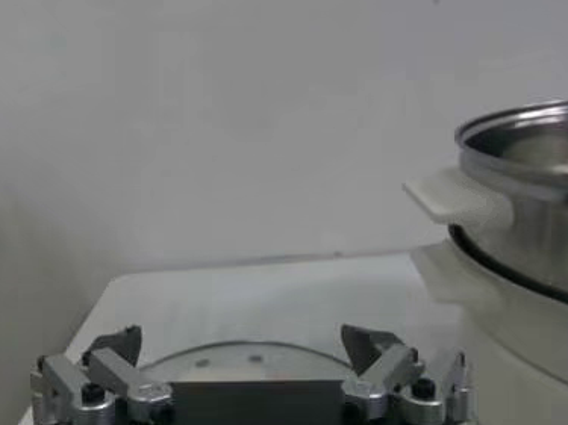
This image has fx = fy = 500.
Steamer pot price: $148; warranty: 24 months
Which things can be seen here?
Gripper, stacked pot-like vessels, round-edged pale item, white surface, wall
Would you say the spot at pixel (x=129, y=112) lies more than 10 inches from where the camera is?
yes
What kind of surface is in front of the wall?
A smooth white surface
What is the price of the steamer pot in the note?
$148
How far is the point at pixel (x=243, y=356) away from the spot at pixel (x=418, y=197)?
Approximately 9.9 inches.
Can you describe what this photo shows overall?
A two-fingered metal gripper reaches in from the bottom edge over a pale surface, with its fingers open. On the right are stacked pot-like vessels with light-coloured handles, partly cut off by the edge of the photo. Behind everything is a plain, pale wall.
